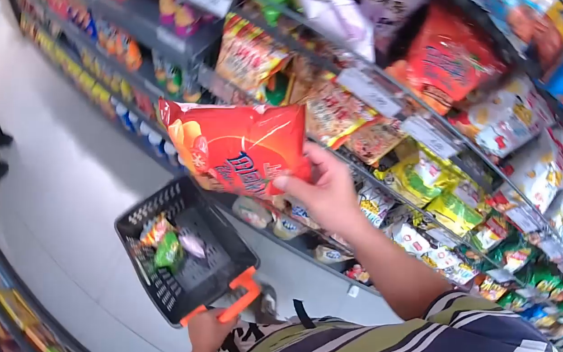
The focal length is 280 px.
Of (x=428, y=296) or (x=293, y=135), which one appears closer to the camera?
(x=293, y=135)

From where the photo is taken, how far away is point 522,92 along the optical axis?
0.349 metres

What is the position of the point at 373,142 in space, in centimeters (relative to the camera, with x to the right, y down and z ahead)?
(22.2, -8.0, 64.6)

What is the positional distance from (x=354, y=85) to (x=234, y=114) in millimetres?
193

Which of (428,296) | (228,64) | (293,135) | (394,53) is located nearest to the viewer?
(293,135)

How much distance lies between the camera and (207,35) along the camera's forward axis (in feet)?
2.119

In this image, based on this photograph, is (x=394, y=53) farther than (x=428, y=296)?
Yes

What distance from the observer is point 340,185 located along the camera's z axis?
349 mm

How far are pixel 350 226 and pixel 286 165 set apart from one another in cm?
11.8

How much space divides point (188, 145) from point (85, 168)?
127.3 cm

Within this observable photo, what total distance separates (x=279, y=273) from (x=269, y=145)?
4.012 feet

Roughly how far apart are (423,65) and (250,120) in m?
0.305

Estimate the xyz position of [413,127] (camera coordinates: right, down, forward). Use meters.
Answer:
(0.201, -0.074, 0.388)

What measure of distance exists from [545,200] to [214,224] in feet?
4.471

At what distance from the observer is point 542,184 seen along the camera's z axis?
35.6cm

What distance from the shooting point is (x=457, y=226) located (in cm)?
62.7

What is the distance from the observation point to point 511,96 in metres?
0.368

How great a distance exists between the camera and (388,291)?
373 millimetres

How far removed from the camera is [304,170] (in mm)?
354

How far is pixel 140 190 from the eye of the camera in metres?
1.268

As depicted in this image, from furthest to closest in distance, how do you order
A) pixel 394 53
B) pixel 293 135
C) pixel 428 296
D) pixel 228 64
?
pixel 228 64 → pixel 394 53 → pixel 428 296 → pixel 293 135

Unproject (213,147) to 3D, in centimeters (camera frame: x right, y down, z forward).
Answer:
(-7.6, -3.1, 30.2)
